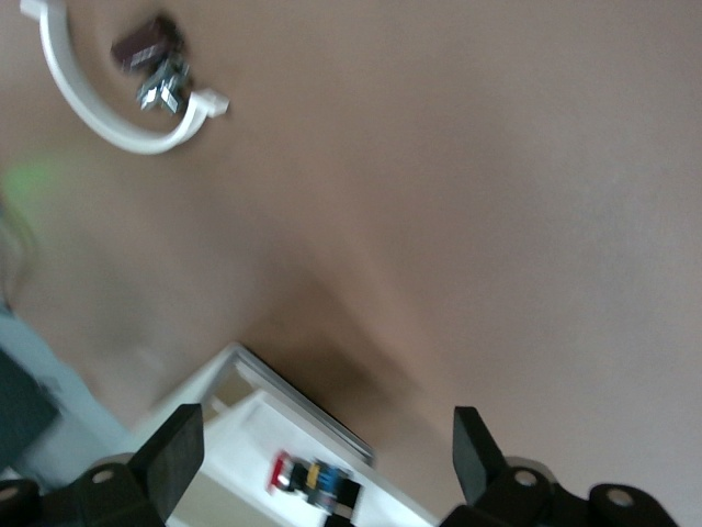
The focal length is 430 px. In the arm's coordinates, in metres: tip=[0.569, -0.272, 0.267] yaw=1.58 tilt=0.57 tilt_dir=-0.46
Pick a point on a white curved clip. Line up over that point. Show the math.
White curved clip: pixel (205, 103)
Going straight down, the gripper lands at: (425, 172)
Error right in the image ~ -0.196 m
Error up in the image ~ 0.057 m
Image right, in the arm's axes = (cos(yaw), sin(yaw)) = (cos(1.58), sin(1.58)) = (-0.009, 1.000)
Image up, in the arm's axes = (-sin(yaw), cos(yaw)) = (-1.000, -0.009)
Move = error right * image right + error up * image up = -0.196 * (-0.009, 1.000) + 0.057 * (-1.000, -0.009) = (-0.055, -0.197) m
New position = tip + move = (0.569, -0.272) + (-0.055, -0.197) = (0.514, -0.469) m
Length of the move = sqrt((-0.055)**2 + (-0.197)**2) = 0.205 m
Lined up before moving (within 0.02 m)? 0.205 >= 0.02, so no
